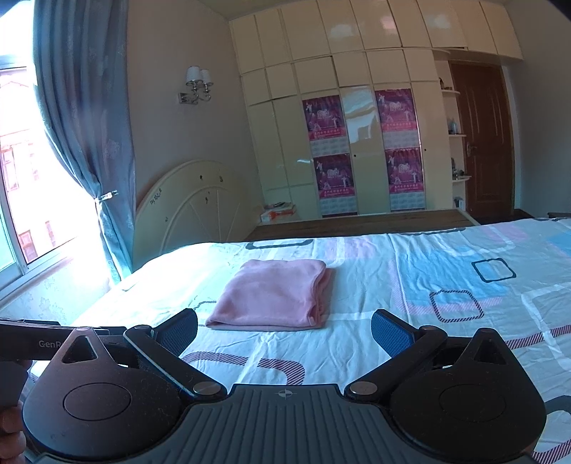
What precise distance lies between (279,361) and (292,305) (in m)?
0.14

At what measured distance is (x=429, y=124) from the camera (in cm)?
223.6

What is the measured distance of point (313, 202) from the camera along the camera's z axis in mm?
2859

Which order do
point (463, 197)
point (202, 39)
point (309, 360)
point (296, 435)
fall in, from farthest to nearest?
point (463, 197) → point (202, 39) → point (309, 360) → point (296, 435)

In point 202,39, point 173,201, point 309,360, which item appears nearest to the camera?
point 309,360

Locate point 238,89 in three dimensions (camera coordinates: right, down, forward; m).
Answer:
(-0.488, -1.657, 2.433)

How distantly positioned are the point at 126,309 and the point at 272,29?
294.5 centimetres

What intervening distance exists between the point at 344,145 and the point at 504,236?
84.88 inches

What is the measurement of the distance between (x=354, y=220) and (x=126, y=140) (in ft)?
6.46

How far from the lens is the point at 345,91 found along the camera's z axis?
7.613 feet

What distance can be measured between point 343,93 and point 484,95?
1.90 m

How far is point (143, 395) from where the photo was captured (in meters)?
0.05

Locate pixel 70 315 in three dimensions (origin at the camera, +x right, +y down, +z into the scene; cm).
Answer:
(-88.0, 27.8, 80.3)

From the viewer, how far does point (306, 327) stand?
1.692 feet

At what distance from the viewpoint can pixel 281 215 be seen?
2.74m

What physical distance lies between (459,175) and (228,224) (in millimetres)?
2615

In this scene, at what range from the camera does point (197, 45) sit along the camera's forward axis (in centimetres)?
168.2

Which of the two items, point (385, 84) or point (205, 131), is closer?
point (205, 131)

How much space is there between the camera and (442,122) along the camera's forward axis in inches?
86.33

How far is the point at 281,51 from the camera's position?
2.26m

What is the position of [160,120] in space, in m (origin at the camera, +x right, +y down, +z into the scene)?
(-0.763, -0.778, 1.379)

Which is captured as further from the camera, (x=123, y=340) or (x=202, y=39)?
(x=202, y=39)

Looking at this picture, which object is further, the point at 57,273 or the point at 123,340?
the point at 57,273
